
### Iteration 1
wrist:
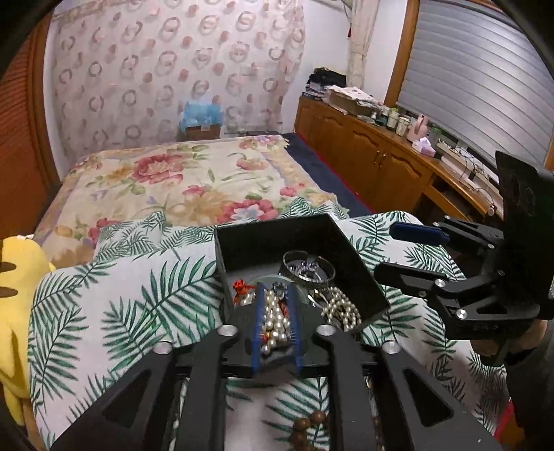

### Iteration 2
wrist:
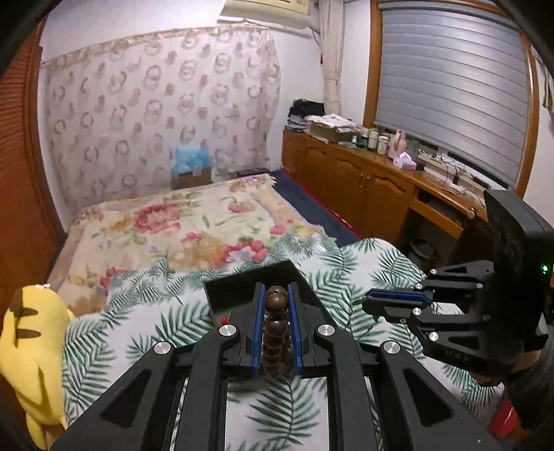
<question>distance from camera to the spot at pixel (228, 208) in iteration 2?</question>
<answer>109.4 cm or so.</answer>
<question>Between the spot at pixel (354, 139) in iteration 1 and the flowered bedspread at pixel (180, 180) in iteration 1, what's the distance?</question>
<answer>~126.6 cm</answer>
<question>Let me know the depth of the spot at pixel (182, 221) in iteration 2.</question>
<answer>It's roughly 97.2 cm from the lens.</answer>
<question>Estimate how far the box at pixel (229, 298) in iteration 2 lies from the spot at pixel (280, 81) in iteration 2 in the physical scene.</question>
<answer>219.9 cm</answer>
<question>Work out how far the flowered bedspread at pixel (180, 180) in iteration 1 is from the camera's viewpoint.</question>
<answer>82.3 cm or so.</answer>
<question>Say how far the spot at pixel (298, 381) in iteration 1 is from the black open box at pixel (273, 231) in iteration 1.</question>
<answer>Close to 14.9 cm.</answer>
